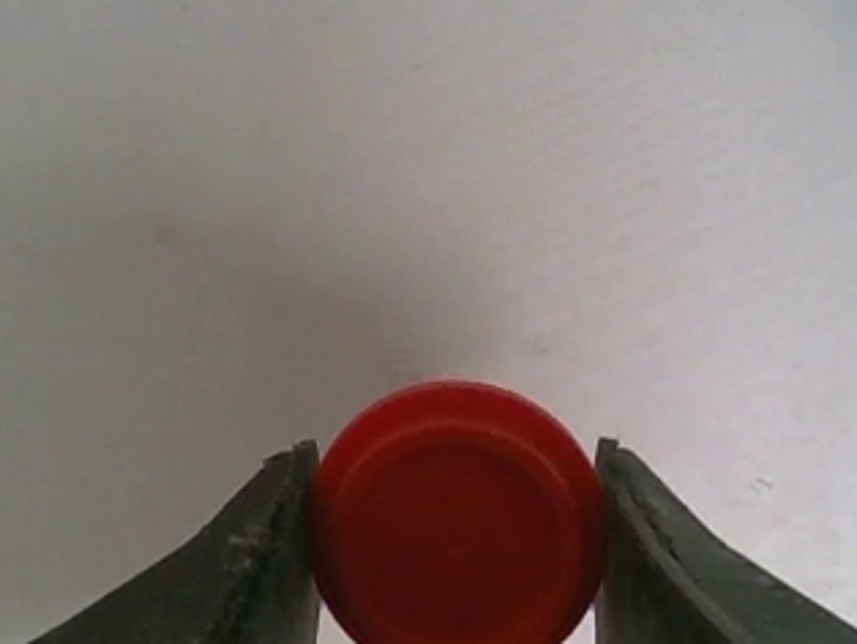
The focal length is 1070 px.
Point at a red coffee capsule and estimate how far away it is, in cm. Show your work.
Pixel: (457, 495)
Opposite edges: (315, 532), (601, 532)
Span in pixels = 601 - 315 = 286 px
Real span ≈ 3.2 cm
Depth = focal length × real span / span in pixels = 1070 × 3.2 / 286 = 12.0 cm
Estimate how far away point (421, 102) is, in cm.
18.2
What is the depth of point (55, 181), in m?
0.183
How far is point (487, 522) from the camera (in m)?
0.120
